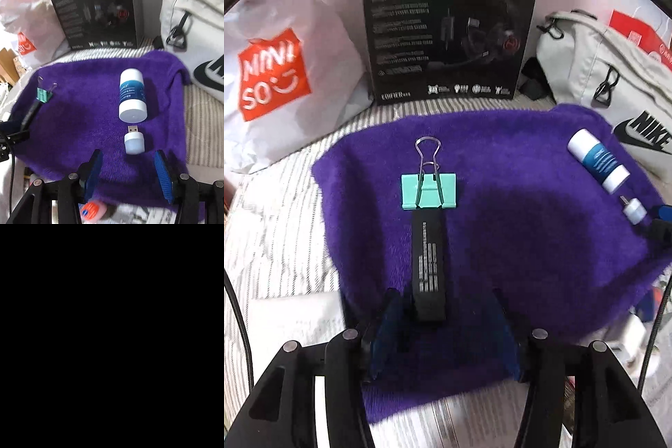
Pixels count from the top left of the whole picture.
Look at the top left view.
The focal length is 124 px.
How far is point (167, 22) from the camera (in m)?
0.15
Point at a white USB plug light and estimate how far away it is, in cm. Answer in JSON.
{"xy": [134, 141], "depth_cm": 13.9}
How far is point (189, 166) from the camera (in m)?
0.14
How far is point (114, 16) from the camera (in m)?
0.20
